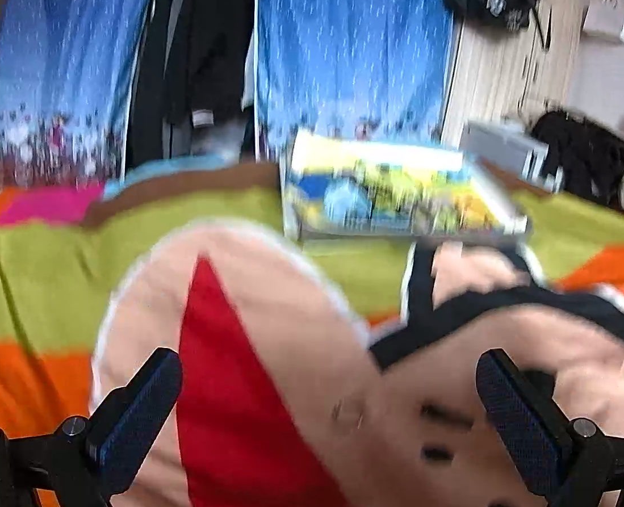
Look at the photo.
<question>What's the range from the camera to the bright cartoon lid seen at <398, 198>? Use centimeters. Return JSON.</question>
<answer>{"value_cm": 49.6}</answer>
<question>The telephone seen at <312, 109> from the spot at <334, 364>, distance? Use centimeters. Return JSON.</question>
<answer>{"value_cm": null}</answer>
